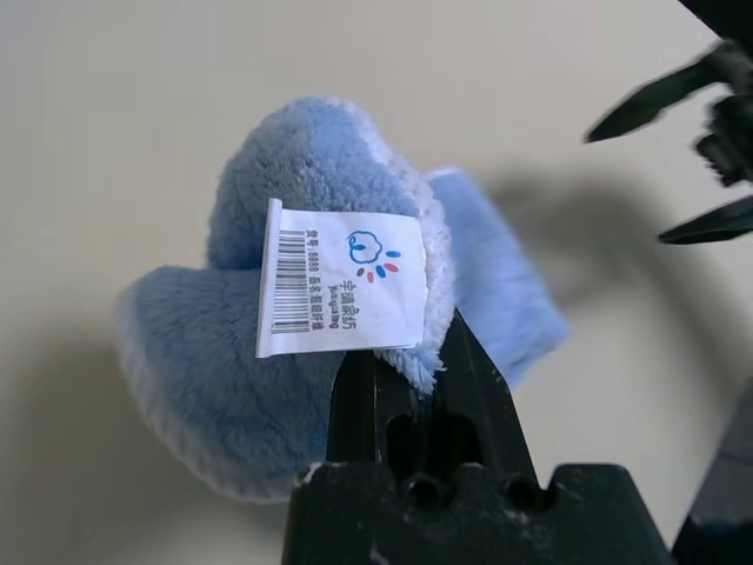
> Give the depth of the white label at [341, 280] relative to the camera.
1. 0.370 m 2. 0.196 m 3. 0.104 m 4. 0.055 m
3.
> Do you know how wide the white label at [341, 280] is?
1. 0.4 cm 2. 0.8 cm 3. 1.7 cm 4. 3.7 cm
4.
